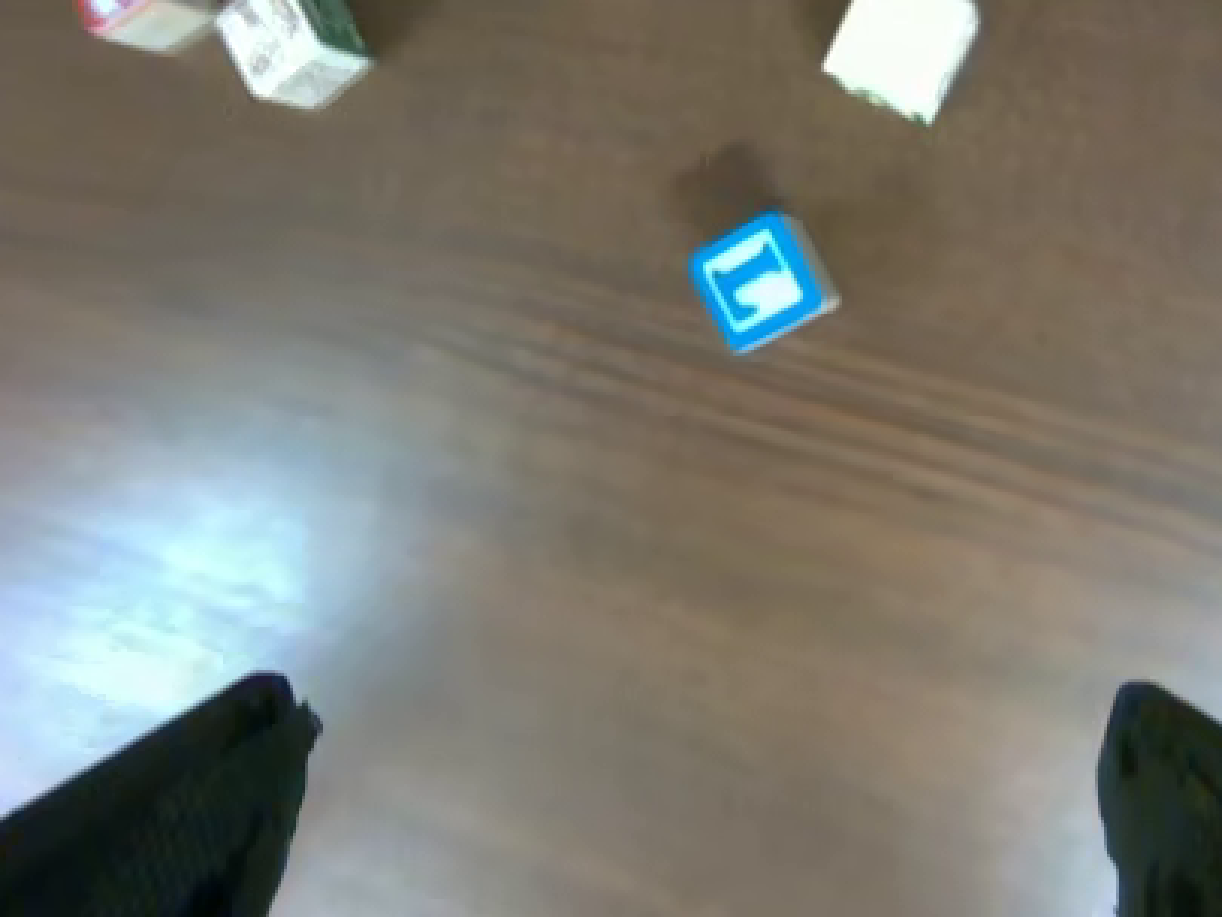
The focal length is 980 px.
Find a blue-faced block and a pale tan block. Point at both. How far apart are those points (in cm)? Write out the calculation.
Blue-faced block: pixel (767, 285), depth ≈ 27.4 cm
Pale tan block: pixel (291, 37), depth ≈ 31.3 cm
Difference in the image plane ≈ 17.2 cm
Depth difference = 31.3 − 27.4 = 3.9 cm
Total distance = √(difference in the image plane² + depth difference²) = √(17.2² + 3.9²) = 17.6 cm
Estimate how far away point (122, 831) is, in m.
0.067
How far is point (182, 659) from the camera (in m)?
0.395
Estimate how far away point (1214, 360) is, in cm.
27.1
